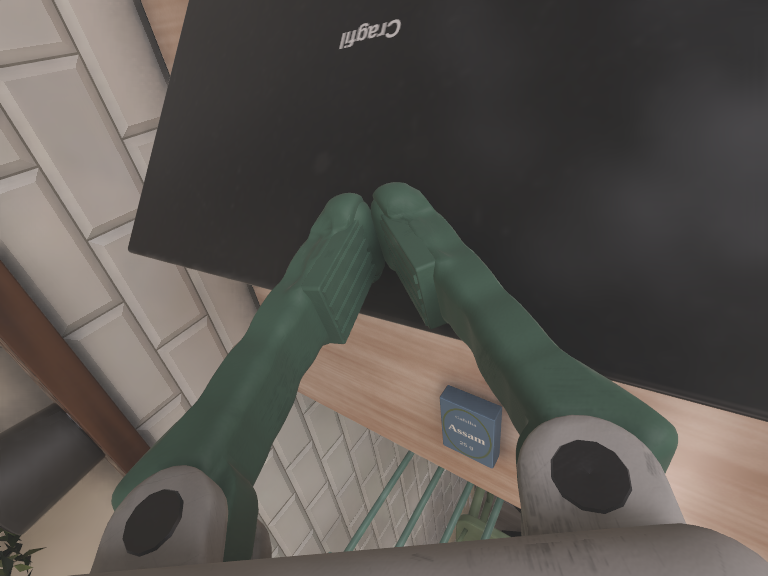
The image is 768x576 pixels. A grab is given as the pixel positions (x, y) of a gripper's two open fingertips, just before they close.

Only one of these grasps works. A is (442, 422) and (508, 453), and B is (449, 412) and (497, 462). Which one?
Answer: A

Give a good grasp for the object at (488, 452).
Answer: [[436, 407], [513, 447]]

